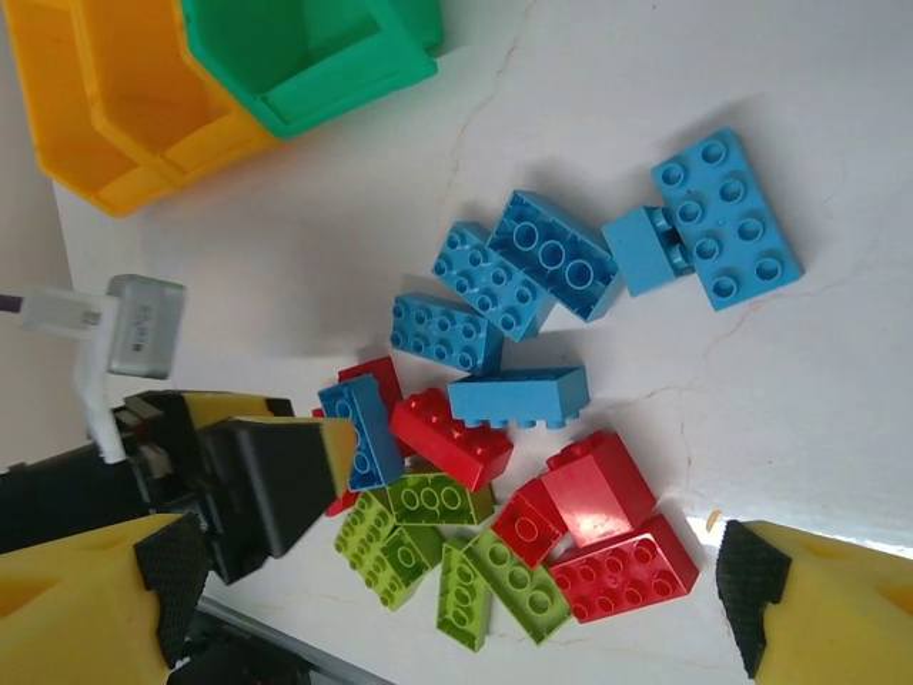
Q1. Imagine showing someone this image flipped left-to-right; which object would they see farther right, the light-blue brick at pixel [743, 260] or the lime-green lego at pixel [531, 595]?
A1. the lime-green lego

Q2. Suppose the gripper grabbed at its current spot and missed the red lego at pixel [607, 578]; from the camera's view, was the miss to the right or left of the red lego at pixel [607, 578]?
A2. left

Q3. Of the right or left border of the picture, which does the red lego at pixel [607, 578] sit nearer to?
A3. right

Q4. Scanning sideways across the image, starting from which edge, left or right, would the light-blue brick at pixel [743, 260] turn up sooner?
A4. right

